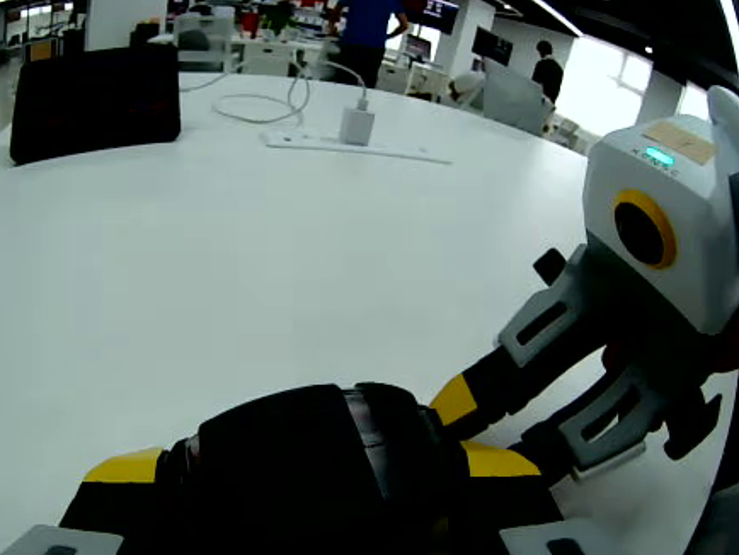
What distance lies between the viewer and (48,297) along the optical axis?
0.158 meters

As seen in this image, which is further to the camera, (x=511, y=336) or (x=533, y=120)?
(x=533, y=120)

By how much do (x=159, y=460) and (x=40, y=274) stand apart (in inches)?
7.48

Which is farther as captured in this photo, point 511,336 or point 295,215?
point 295,215

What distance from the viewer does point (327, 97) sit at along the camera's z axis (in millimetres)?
740

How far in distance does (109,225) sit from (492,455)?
0.286 metres

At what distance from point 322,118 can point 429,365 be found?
1.675ft

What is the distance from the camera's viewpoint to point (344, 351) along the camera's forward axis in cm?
20.1

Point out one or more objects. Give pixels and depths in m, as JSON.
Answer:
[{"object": "black rounded tape measure case", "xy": [315, 526], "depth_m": 0.060}]

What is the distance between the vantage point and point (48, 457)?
9.6 cm

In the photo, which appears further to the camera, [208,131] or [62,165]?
[208,131]

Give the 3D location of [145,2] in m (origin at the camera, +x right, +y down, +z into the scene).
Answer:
(-2.918, -3.823, 3.158)

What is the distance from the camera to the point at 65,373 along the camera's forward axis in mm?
130

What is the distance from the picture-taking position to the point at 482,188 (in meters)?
0.502

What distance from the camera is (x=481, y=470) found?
0.086 m

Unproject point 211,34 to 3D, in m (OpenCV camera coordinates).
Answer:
(-1.213, -1.984, 2.248)

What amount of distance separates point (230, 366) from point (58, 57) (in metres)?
0.445

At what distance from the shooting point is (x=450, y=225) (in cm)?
36.7
